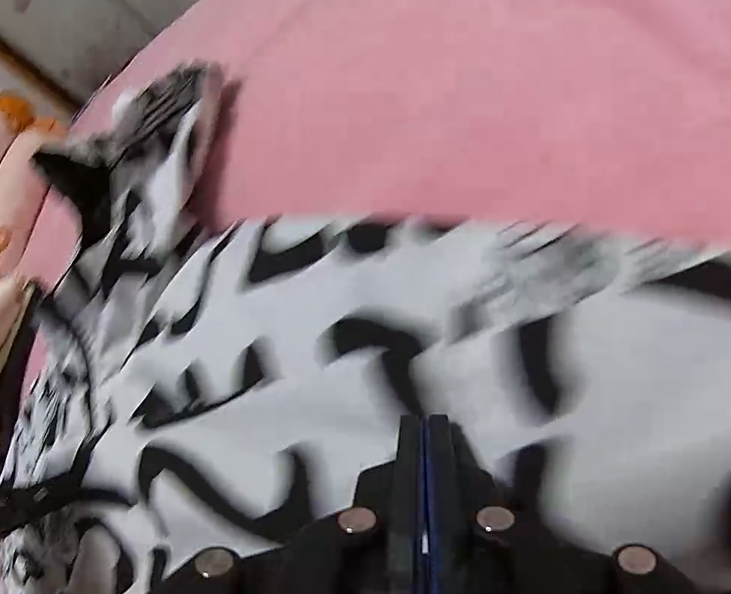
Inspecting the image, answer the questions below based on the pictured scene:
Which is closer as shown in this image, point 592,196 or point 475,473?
point 475,473

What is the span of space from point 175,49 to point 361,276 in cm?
83.9

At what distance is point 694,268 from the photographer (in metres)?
0.112

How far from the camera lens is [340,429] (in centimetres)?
15.5

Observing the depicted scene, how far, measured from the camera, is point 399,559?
7.1cm

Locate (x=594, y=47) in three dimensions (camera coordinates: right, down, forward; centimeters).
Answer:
(10.7, -12.3, 18.0)

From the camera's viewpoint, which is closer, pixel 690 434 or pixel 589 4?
pixel 690 434

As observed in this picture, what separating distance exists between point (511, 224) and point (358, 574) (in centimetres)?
12.9

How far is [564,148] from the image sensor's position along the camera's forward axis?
0.167 m

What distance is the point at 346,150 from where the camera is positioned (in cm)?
24.7

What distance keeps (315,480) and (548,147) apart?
0.157m

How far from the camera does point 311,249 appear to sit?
212mm

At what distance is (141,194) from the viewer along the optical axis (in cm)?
33.5

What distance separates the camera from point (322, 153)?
0.259 meters

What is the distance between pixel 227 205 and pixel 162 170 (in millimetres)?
75

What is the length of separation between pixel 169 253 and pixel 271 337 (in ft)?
0.391

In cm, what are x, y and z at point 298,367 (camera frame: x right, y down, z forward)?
(-2.6, 2.7, 17.9)

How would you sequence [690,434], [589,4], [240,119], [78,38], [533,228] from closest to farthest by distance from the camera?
[690,434]
[533,228]
[589,4]
[240,119]
[78,38]

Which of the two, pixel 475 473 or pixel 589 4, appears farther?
pixel 589 4

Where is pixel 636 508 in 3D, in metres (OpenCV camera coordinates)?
(0.067, 0.054, 0.093)

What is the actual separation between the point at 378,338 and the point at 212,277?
0.122 meters

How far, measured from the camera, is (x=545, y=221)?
15.8 centimetres

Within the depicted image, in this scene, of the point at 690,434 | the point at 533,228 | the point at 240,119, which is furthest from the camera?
the point at 240,119
